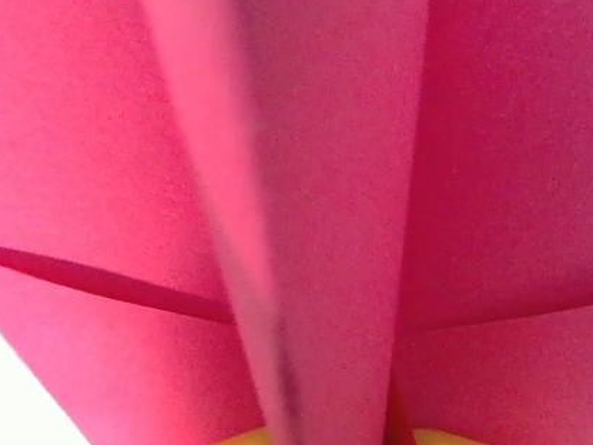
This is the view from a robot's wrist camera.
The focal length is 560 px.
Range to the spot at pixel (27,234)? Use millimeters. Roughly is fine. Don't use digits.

eighty millimetres

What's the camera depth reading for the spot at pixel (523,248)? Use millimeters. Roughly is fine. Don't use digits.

seventy-two millimetres

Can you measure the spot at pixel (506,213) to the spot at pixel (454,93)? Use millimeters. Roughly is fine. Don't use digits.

seventeen millimetres

